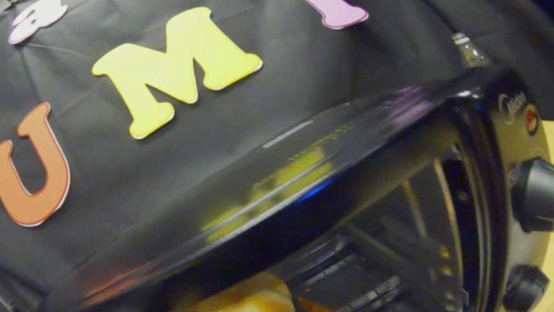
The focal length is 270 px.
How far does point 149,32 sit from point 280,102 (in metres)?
0.397

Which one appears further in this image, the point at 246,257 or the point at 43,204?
the point at 43,204

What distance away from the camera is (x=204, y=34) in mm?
573

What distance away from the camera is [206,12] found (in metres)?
0.583

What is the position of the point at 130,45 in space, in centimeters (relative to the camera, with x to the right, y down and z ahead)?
(-34.5, -34.0, 53.8)

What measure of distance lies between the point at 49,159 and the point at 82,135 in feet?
0.392

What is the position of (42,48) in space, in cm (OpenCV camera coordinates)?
(-64.4, -41.8, 47.4)

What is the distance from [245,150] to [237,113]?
9.3 cm

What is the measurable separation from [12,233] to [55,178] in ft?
0.842

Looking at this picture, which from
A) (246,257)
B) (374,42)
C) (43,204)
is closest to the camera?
(246,257)

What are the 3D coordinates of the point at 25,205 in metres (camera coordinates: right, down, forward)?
(-0.637, 0.108, 0.431)

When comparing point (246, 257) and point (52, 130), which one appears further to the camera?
point (52, 130)

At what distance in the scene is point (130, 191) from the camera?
50.0 cm

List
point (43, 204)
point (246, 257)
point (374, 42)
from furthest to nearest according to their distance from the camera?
point (374, 42), point (43, 204), point (246, 257)

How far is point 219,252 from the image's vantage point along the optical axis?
0.063m

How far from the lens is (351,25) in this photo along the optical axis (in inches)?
24.59

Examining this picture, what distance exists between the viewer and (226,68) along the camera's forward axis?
568mm

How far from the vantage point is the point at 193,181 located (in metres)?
0.531

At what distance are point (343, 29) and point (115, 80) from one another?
0.593m

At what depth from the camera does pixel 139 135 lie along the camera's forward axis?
20.39 inches

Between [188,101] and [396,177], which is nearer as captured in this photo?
[396,177]

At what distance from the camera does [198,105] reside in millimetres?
549

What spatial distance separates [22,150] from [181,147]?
0.456 m
